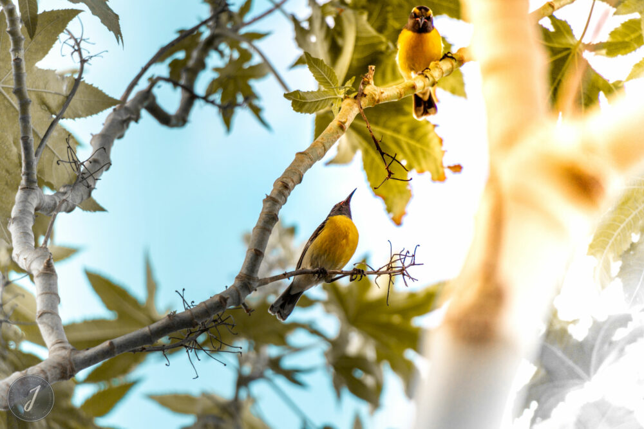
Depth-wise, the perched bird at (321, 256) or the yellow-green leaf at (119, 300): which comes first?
the perched bird

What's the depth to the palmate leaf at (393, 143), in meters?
roughly 0.578 m

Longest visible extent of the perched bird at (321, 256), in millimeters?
roughly 102 mm

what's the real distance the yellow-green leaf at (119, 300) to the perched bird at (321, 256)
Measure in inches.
roughly 9.5 in

